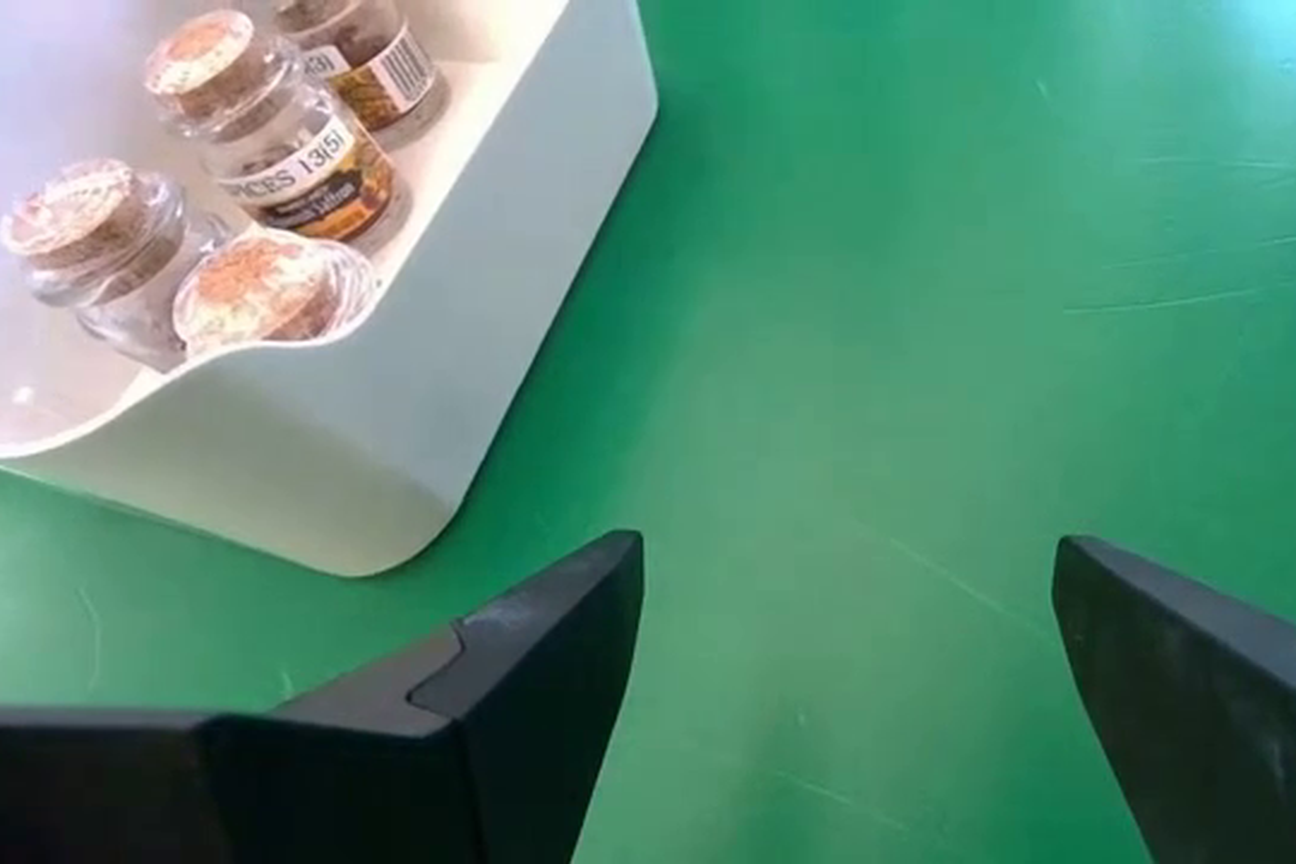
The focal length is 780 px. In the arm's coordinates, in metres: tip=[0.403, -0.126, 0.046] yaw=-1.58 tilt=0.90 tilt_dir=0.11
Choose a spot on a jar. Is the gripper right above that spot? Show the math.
Jar: at (109, 238)
Spot straight below the gripper: (856, 671)
Offset right in the image ≈ -0.154 m
Offset up in the image ≈ 0.085 m
Image right, in the arm's axes = (cos(yaw), sin(yaw)) = (cos(-1.58), sin(-1.58)) = (-0.009, -1.000)
Image up, in the arm's axes = (-sin(yaw), cos(yaw)) = (1.000, -0.009)
Move = offset right × image right + offset up × image up = -0.154 × (-0.009, -1.000) + 0.085 × (1.000, -0.009) = (0.086, 0.153) m
Target = tip + move = (0.403, -0.126) + (0.086, 0.153) = (0.489, 0.027) m
Distance to move = √(0.086² + 0.153²) = 0.176 m
Lined up (within 0.02 m)? 0.176 ≥ 0.02, so no
